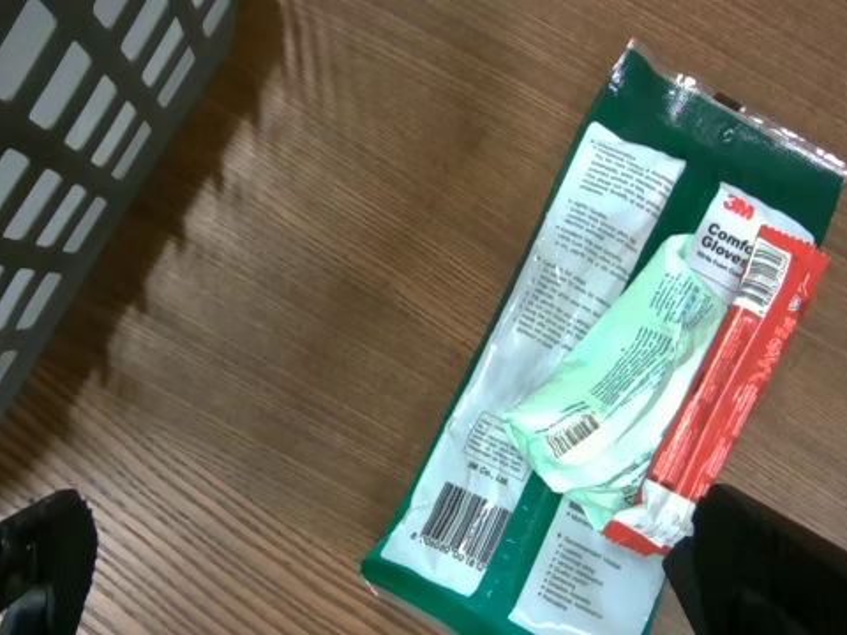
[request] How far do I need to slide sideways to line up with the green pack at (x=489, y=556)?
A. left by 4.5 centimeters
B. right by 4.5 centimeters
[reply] B
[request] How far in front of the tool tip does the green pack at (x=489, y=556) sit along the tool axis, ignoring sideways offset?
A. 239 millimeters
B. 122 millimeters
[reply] B
